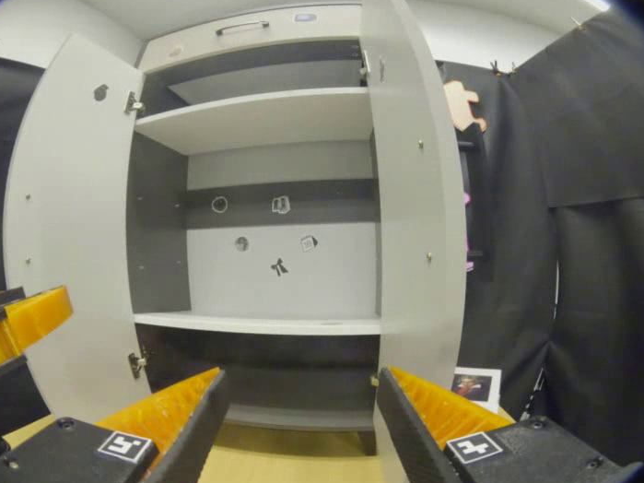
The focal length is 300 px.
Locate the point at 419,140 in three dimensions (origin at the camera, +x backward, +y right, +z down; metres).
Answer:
(-0.210, 0.077, -0.090)

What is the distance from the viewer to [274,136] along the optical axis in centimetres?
64.9

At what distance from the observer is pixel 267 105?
1.535 ft

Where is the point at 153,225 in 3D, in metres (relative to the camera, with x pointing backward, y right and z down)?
(-0.581, -0.374, -0.046)

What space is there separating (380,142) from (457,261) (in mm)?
290

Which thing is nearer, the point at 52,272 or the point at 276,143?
the point at 52,272

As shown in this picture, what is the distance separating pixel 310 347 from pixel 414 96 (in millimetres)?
676

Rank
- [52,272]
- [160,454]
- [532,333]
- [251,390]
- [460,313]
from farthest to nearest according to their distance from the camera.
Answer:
1. [532,333]
2. [251,390]
3. [52,272]
4. [460,313]
5. [160,454]

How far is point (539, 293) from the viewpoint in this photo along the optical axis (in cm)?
85.5

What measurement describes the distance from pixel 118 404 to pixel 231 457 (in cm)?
26.4

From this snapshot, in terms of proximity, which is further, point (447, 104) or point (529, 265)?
point (529, 265)

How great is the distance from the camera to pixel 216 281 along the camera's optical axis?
750 millimetres

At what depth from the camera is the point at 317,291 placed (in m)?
0.734

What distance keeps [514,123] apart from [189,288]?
1.326 meters

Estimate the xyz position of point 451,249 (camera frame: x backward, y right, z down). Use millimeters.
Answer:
(-169, 80, 4)

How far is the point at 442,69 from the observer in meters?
0.948

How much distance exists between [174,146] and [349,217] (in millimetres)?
484

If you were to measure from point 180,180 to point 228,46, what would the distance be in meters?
0.412

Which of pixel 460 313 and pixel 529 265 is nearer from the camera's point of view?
pixel 460 313

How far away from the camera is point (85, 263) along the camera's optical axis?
368mm

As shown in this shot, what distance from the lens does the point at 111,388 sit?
0.368 m

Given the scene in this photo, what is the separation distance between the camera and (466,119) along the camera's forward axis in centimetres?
91.9

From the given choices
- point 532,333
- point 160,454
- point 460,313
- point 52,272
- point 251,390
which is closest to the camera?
point 160,454
